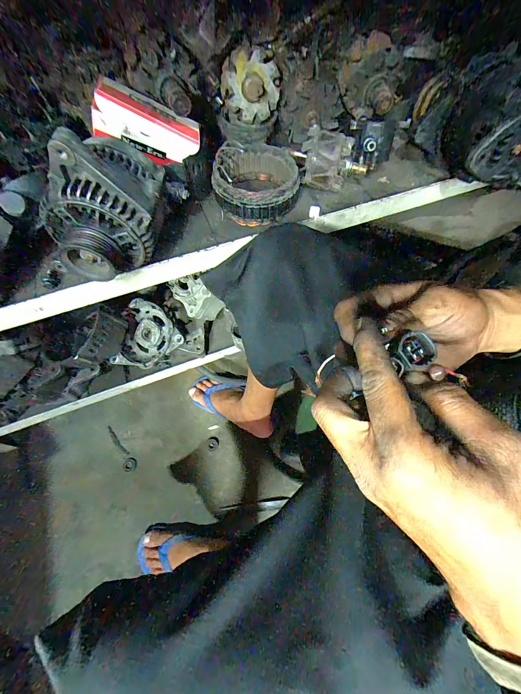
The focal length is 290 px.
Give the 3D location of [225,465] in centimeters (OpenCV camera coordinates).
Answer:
(-8.7, 30.0, 72.4)

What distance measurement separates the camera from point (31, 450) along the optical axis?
2.389ft

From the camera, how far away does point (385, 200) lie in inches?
18.17

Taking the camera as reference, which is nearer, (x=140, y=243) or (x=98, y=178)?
(x=98, y=178)

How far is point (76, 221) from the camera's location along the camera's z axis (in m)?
0.312

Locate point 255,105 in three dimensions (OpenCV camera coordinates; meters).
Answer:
(-0.009, -0.397, 0.472)

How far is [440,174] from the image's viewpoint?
515 millimetres

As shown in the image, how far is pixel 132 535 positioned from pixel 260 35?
1.021 metres

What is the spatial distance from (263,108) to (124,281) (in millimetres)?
370

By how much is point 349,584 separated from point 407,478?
0.516 ft

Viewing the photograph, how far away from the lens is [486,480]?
0.134 metres

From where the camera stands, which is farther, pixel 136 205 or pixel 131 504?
pixel 131 504

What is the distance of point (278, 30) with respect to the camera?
0.457m

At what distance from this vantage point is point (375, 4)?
368 mm

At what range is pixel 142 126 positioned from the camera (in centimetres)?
36.9

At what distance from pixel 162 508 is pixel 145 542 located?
3.01 inches

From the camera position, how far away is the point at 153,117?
1.205ft

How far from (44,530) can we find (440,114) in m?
1.127

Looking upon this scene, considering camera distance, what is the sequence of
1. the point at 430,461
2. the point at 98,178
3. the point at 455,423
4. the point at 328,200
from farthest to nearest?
the point at 328,200 → the point at 98,178 → the point at 455,423 → the point at 430,461

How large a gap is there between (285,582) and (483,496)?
0.592ft

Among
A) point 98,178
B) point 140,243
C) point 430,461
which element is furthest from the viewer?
point 140,243

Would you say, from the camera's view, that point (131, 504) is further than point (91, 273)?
Yes

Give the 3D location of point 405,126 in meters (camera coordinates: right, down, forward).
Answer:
(0.229, -0.350, 0.455)
